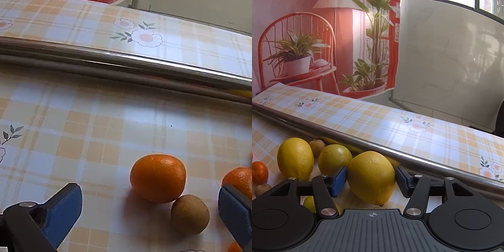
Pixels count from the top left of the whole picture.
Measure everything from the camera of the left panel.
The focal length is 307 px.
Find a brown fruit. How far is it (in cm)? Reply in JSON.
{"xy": [190, 215], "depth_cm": 19.5}
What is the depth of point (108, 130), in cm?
25.4
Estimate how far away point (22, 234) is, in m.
0.079
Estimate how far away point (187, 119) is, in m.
0.281
